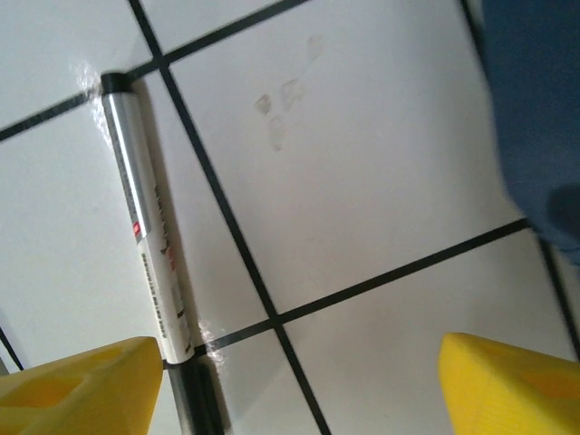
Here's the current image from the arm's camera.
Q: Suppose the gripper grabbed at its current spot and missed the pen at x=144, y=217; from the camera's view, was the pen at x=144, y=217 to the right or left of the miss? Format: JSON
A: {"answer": "left"}
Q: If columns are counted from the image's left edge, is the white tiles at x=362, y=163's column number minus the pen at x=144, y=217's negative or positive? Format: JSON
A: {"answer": "positive"}
